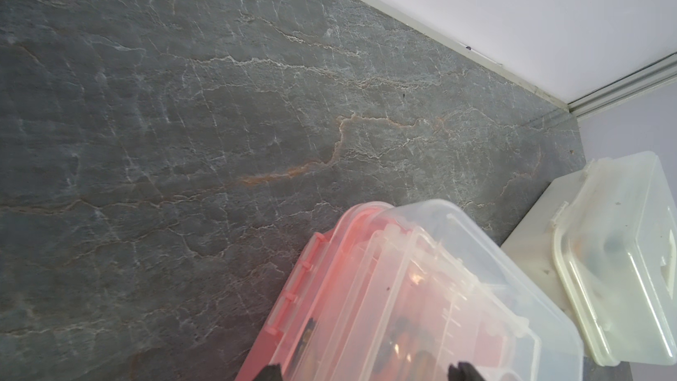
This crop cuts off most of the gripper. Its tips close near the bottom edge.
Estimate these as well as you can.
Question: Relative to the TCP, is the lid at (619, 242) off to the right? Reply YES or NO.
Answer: YES

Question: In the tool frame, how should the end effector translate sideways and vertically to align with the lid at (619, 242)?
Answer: The gripper should go 23.9 cm to the right and 4.2 cm down.

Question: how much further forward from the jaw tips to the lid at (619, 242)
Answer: 15.9 cm ahead.

